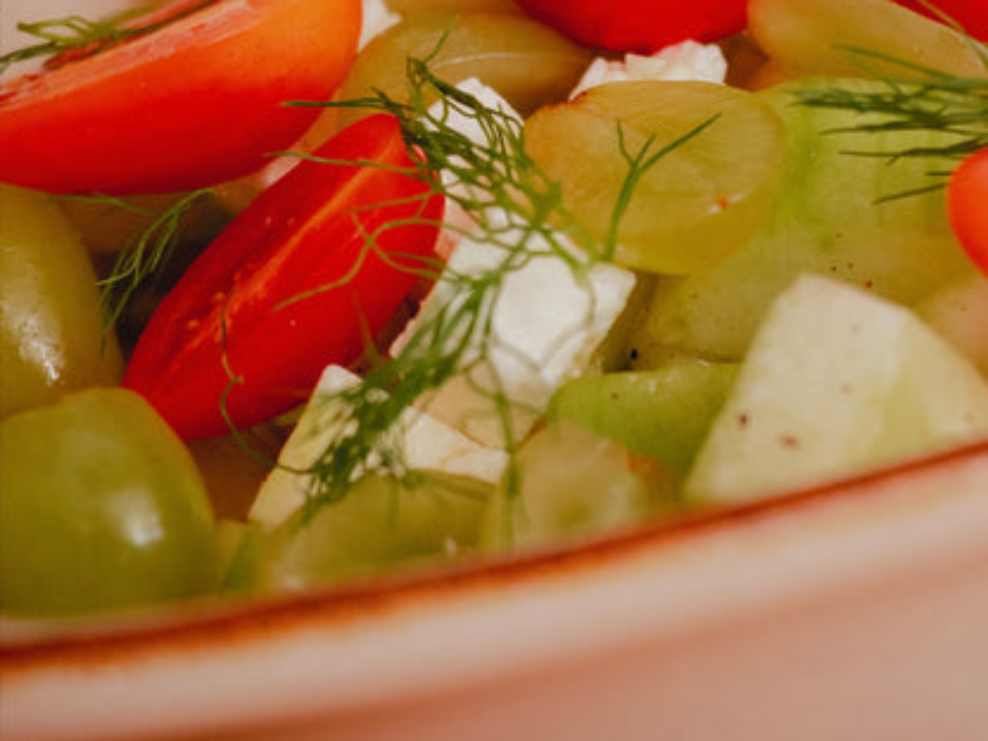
distance from camera to the diced cucumber seen at (841,397)? ~154 mm
The spot at (860,124) — depth? ~171 mm
Work out which of the spot at (768,400) and the spot at (521,67) is closer to the camera. the spot at (768,400)
